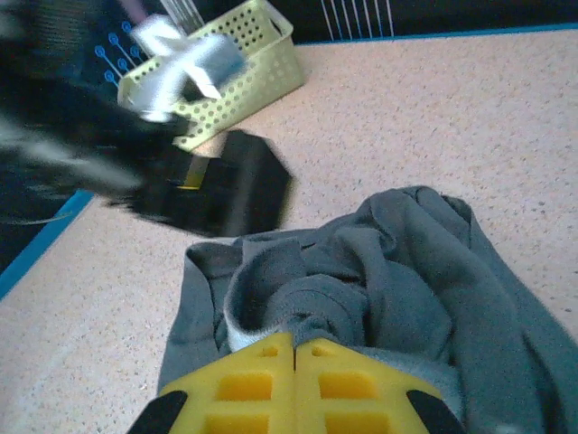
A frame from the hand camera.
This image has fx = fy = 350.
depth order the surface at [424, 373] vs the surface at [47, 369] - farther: surface at [47, 369]
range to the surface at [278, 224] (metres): 0.212
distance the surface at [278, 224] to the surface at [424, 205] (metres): 0.160
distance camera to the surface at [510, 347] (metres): 0.213
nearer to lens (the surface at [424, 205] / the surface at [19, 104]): surface at [19, 104]
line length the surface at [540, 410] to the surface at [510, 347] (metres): 0.035
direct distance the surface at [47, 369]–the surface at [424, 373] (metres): 0.425
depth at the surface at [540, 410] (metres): 0.198
